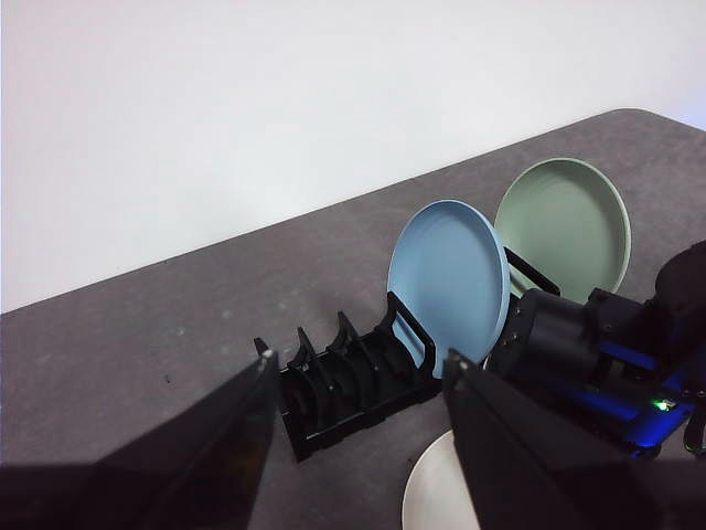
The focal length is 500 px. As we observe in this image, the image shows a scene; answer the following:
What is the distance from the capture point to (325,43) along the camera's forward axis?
2.539 feet

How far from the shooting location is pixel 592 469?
6.9cm

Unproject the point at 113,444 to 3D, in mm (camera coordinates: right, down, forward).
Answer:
(-283, 203, 574)

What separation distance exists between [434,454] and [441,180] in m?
0.572

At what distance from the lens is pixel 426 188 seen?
3.054ft

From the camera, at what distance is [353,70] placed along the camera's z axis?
813mm

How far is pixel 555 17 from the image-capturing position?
2.933 ft

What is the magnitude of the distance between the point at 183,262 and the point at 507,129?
666 mm

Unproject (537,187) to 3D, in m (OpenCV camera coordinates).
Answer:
(0.221, -0.099, 0.628)

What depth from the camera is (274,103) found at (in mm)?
796

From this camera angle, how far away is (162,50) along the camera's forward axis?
696 millimetres

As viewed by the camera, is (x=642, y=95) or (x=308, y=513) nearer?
(x=308, y=513)

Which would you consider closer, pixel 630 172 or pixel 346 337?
pixel 346 337

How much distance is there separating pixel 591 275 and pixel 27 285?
2.681ft

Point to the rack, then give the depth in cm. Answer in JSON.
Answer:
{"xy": [341, 381], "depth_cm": 58.0}

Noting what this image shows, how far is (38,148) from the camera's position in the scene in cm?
70.1

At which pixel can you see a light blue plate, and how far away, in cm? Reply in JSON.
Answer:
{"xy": [446, 281], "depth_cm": 58.2}

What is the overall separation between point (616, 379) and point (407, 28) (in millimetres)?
693

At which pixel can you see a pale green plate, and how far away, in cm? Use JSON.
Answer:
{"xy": [562, 228], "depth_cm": 60.9}

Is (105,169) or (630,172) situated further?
(630,172)
